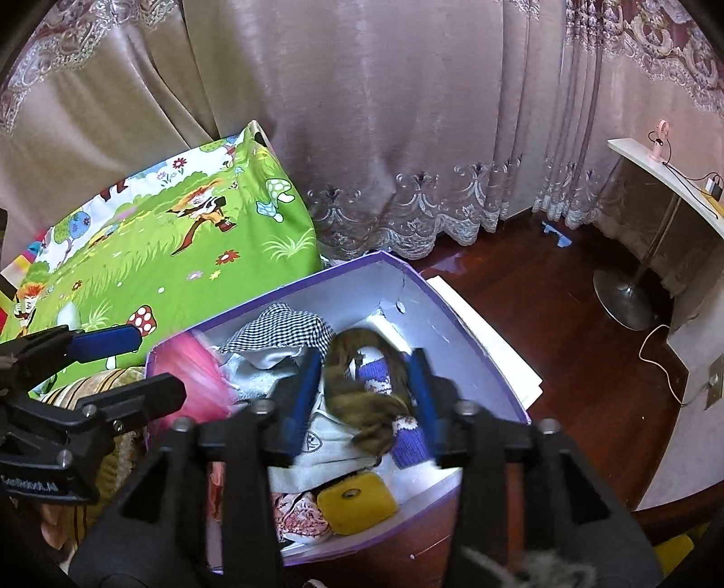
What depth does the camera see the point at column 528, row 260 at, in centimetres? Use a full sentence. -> Measured from the camera, the point at column 528, row 260 is 118.9 centimetres away.
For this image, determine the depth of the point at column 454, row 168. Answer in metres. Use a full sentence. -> The point at column 454, row 168 is at a depth of 0.848 metres.
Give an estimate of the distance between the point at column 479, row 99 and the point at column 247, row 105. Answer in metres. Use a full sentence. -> The point at column 247, row 105 lies at a distance from the point at column 479, row 99 of about 0.672 metres.
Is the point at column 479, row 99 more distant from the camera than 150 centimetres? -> No
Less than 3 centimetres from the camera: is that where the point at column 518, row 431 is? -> No
